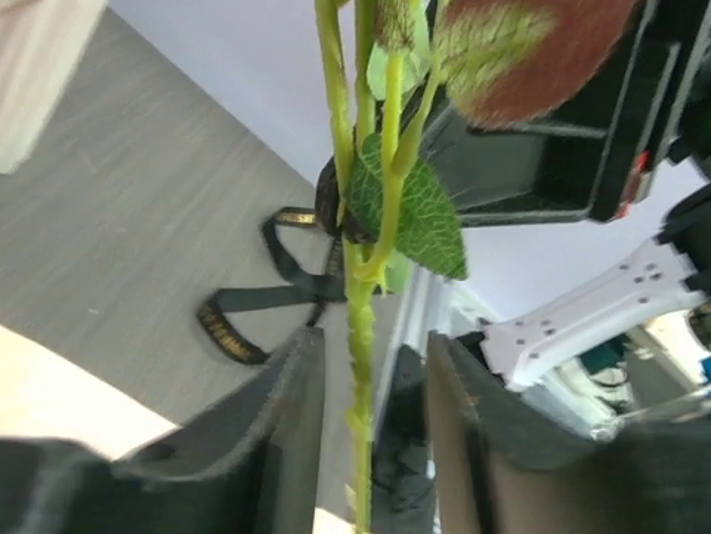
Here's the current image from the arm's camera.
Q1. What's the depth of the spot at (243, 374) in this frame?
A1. Looks like 0.548 m.

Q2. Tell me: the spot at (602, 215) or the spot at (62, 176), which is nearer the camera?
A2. The spot at (602, 215) is nearer.

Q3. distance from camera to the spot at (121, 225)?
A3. 0.552 m or so.

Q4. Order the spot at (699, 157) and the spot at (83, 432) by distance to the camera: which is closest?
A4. That's the spot at (699, 157).

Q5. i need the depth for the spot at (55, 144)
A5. That's 0.552 m.

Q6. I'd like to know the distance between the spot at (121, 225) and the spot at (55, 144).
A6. I get 0.098 m.

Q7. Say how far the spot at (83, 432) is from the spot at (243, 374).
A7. The distance is about 0.154 m.

